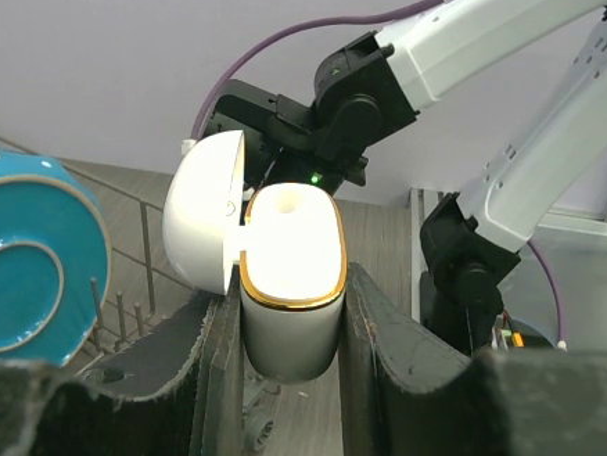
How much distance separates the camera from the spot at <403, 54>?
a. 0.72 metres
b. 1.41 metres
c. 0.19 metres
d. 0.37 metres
d
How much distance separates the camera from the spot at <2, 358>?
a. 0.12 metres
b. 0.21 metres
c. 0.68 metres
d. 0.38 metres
d
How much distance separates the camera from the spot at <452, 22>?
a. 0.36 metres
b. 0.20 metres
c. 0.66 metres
a
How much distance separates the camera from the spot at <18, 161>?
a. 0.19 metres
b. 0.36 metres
b
